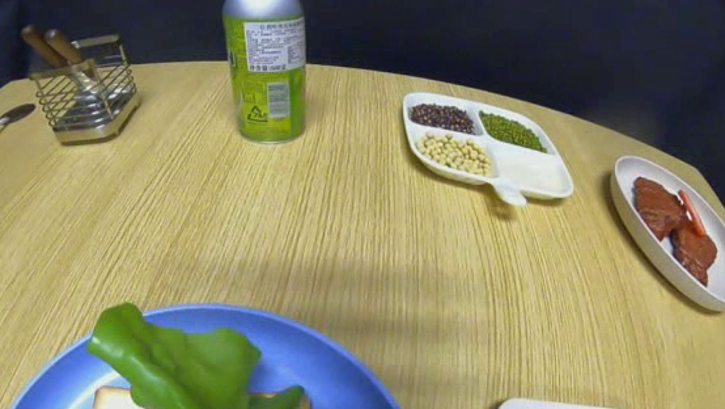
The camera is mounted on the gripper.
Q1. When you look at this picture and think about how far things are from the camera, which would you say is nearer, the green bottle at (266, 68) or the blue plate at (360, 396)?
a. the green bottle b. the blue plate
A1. b

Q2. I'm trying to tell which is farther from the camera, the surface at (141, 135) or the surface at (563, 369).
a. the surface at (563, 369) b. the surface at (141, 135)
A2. b

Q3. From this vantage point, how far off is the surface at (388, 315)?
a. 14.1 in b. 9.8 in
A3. b

